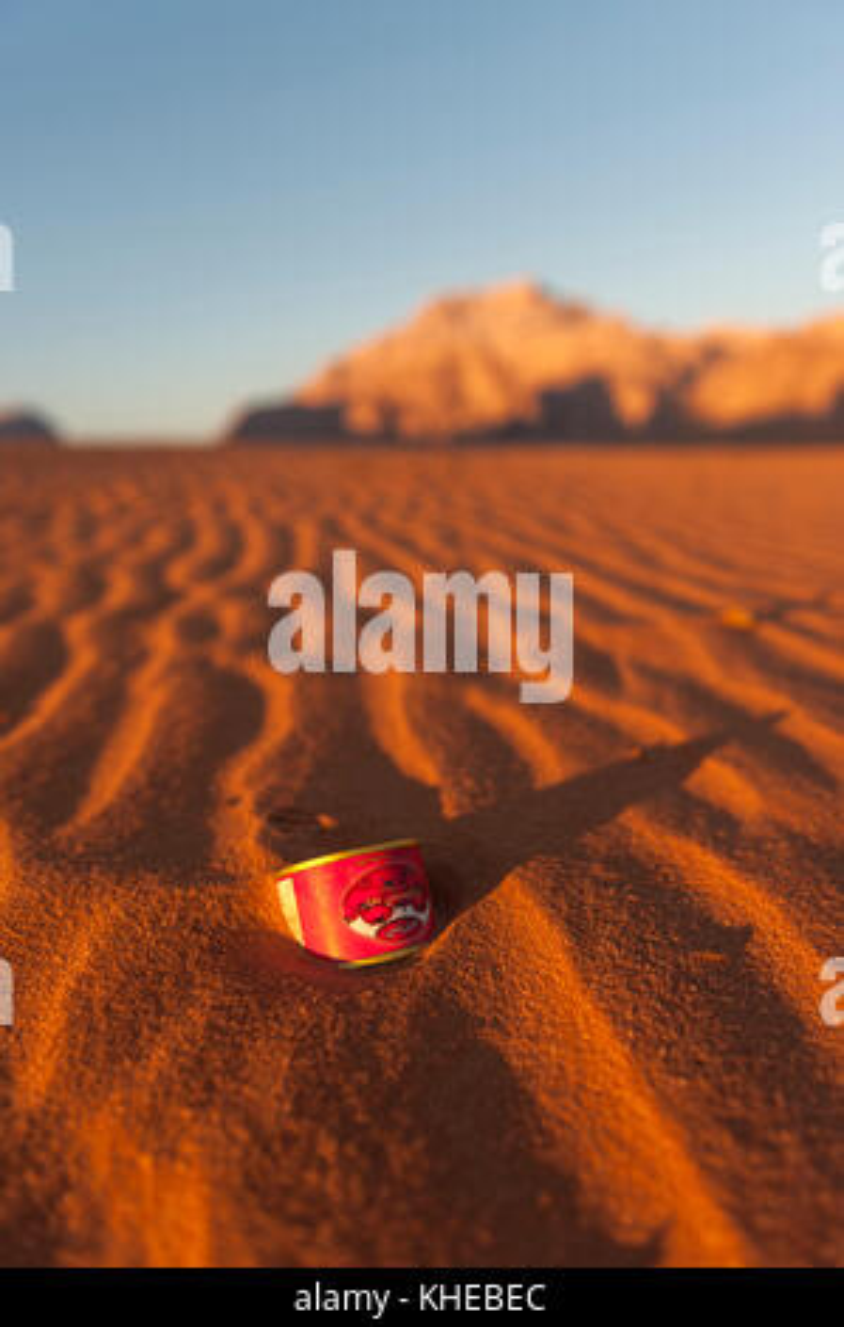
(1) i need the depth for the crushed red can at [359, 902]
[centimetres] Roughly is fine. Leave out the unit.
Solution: 57
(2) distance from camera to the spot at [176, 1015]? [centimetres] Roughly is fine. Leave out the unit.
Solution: 56
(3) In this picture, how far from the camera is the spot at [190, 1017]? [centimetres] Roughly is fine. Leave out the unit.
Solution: 56
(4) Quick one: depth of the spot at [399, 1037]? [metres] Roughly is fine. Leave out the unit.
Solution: 0.55
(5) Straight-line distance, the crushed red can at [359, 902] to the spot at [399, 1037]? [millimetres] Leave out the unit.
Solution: 75
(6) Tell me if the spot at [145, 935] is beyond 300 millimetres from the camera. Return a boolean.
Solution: True
